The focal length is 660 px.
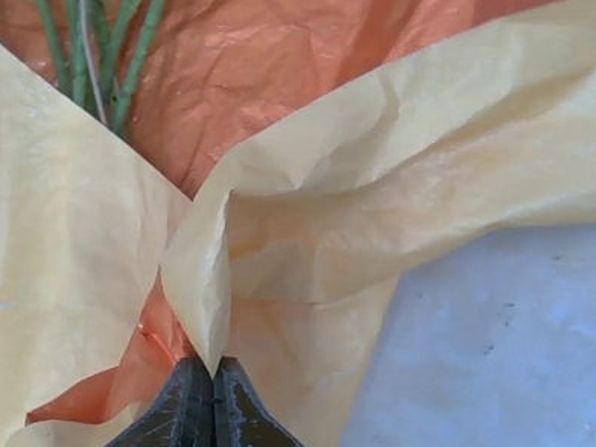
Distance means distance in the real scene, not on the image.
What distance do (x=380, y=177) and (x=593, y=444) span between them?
0.107 meters

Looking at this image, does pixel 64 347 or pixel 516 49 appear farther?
pixel 64 347

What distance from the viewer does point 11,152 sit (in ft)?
0.725

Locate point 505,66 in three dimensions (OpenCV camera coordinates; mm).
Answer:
(48, -37, 164)

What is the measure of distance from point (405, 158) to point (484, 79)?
0.026 m

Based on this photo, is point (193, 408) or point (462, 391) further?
point (462, 391)

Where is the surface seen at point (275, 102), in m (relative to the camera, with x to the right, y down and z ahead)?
(-0.009, -0.044, 0.249)

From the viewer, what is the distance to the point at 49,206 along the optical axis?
217 mm

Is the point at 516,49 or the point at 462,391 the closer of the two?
the point at 516,49

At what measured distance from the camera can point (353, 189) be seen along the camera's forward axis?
0.551ft

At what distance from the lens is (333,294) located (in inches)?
7.42

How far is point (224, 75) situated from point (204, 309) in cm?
14.0

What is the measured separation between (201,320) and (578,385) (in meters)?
0.129

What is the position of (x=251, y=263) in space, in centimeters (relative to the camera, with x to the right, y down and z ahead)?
(-1.3, 1.1, 17.8)

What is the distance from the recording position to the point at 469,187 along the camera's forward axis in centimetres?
17.4

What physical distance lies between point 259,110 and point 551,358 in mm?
131

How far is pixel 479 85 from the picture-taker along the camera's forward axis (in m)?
0.164

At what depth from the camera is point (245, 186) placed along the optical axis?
0.147 meters

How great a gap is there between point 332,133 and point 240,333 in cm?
7.6

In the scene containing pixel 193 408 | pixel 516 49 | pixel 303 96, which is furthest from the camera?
pixel 303 96

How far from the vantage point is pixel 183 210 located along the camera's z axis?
215mm

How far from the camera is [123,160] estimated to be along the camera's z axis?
21.4 cm

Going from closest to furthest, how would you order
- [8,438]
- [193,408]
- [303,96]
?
[193,408] → [8,438] → [303,96]
